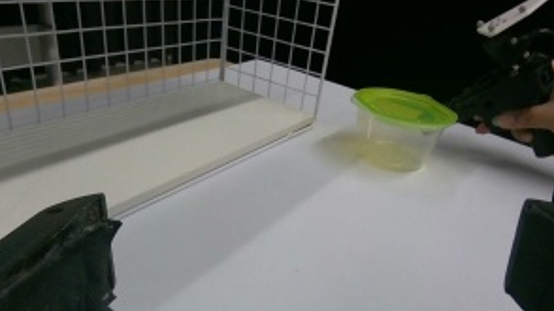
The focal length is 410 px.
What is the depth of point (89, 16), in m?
0.481
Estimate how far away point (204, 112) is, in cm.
46.3
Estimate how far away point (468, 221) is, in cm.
36.8
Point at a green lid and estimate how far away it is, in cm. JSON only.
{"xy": [406, 108], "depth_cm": 45.8}
